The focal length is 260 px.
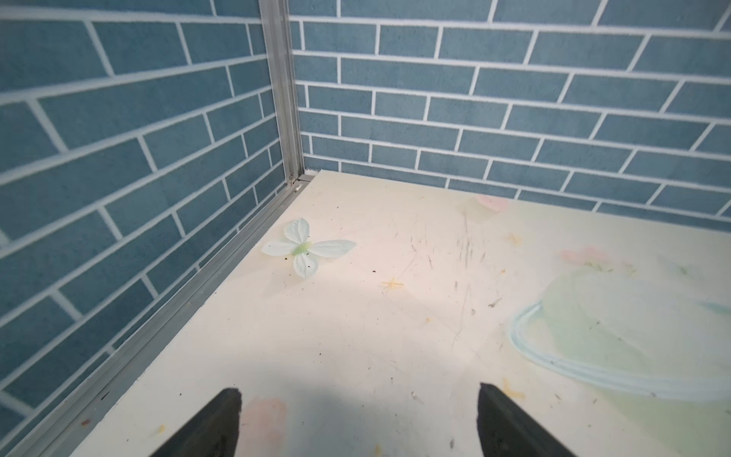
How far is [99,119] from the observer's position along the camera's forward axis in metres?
0.22

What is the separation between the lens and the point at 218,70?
0.34m

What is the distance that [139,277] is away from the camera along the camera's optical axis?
0.940 ft

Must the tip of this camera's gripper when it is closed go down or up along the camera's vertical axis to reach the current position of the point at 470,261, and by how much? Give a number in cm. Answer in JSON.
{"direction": "up", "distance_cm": 3.1}

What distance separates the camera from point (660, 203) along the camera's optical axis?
0.41 m

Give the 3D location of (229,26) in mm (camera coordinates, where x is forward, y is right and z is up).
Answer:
(338, -168, 270)

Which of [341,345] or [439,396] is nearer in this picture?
[439,396]

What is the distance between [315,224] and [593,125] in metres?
0.43

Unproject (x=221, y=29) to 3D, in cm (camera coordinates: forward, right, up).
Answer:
(32.8, -17.3, 25.8)

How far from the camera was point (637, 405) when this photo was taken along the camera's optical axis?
0.666 ft

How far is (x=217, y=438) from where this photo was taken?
7.6 centimetres

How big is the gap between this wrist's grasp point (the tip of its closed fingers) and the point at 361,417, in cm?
11.9

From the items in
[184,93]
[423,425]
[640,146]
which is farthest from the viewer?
[640,146]

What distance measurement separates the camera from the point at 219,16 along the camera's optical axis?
32.2 centimetres

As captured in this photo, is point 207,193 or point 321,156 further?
point 321,156

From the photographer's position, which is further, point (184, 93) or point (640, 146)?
point (640, 146)

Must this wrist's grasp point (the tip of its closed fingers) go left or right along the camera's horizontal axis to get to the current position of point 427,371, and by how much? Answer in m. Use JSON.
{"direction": "right", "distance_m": 0.060}

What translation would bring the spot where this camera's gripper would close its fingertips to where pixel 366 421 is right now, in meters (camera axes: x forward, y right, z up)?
(0.095, 0.007, -0.072)

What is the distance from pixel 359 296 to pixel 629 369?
0.25m

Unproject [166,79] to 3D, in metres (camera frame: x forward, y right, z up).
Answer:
(0.273, -0.203, 0.165)

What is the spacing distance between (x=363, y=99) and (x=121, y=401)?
0.47m

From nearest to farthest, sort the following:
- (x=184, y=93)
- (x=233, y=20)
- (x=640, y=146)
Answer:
(x=184, y=93) < (x=233, y=20) < (x=640, y=146)

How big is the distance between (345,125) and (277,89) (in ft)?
0.43

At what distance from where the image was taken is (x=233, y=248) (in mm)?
377

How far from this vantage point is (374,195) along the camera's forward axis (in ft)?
1.43

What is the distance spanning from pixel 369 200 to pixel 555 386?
31.3 centimetres

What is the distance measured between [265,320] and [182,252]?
0.569ft
